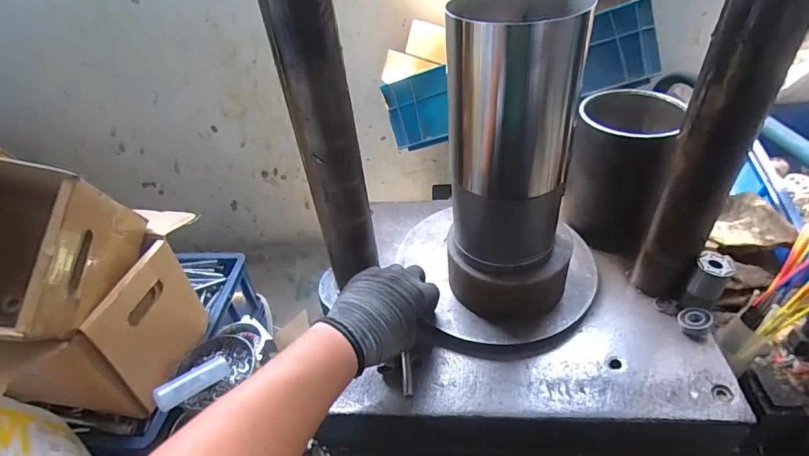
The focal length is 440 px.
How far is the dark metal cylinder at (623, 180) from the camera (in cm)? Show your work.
Endpoints: (645, 90), (595, 249)
Real size ≈ 23.2 cm
Apparent size = √((645 - 595)² + (249 - 90)²) = 167 px
Distance from the camera = focal length × real size / apparent size = 440 × 23.2 / 167 = 61.1 cm
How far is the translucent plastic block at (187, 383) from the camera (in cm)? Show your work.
Endpoints: (155, 404), (228, 361)
Real size ≈ 12.8 cm
Apparent size = √((228 - 155)² + (404 - 361)²) = 85 px
Distance from the camera = focal length × real size / apparent size = 440 × 12.8 / 85 = 66.3 cm
